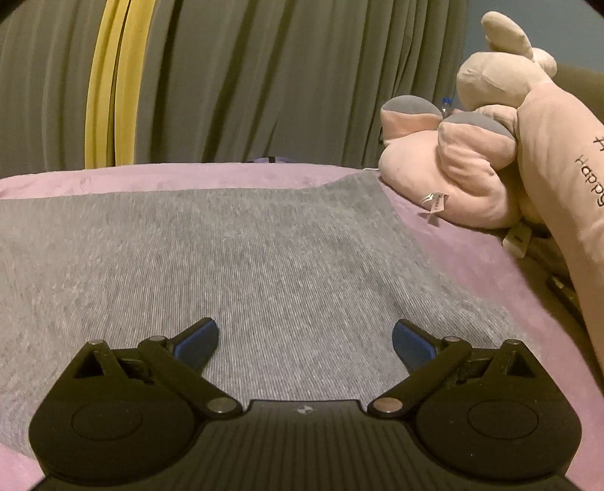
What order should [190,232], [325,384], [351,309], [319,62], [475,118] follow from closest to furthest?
[325,384]
[351,309]
[190,232]
[475,118]
[319,62]

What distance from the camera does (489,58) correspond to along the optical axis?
9.57 inches

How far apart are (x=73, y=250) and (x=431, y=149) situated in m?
0.43

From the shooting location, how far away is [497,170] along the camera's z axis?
0.995ft

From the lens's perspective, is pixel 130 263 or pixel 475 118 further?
pixel 475 118

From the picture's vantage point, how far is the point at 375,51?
951 mm

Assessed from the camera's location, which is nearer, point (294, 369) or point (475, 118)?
point (294, 369)

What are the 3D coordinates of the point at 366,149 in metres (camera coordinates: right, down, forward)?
(0.264, -0.491, 1.184)

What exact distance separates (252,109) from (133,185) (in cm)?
79.6

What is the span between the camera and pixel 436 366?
7.1 cm

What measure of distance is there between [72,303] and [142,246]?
0.245 ft

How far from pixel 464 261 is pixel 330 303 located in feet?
0.58

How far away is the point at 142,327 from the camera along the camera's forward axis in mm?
136

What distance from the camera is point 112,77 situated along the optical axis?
2.163ft

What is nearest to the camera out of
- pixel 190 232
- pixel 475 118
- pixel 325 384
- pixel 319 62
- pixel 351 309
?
pixel 325 384

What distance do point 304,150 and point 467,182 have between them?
881 millimetres

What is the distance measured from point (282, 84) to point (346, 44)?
344 mm

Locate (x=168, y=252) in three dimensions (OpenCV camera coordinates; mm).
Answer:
(-105, -4, 192)

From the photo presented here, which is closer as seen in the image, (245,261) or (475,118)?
(245,261)

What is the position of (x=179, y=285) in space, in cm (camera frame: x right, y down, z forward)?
(-8.4, 1.8, 16.8)

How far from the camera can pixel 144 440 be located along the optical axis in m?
0.04

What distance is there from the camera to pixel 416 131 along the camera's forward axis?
395 mm

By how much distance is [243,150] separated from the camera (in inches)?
39.15
